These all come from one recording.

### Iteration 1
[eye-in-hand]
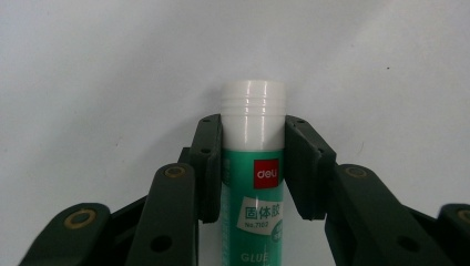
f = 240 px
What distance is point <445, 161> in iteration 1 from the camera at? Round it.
Estimated at 12 cm.


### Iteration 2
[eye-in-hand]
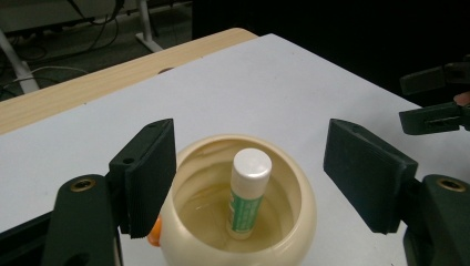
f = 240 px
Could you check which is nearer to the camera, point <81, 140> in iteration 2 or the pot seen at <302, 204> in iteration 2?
That's the pot seen at <302, 204> in iteration 2.

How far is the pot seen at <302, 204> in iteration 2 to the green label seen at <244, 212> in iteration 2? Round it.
My estimate is 5 cm.

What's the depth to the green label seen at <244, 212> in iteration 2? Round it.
Around 17 cm.

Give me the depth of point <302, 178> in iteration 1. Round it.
8 cm from the camera.

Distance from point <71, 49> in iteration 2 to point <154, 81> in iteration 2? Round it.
That's roughly 156 cm.

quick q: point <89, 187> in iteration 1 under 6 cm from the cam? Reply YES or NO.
NO

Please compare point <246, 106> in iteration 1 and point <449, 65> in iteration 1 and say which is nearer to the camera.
Closer: point <246, 106> in iteration 1

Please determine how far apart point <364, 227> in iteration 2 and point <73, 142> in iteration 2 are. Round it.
Close to 33 cm.

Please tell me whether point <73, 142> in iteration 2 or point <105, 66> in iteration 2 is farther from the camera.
Point <105, 66> in iteration 2, by depth.

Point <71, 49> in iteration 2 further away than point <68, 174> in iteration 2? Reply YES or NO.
YES

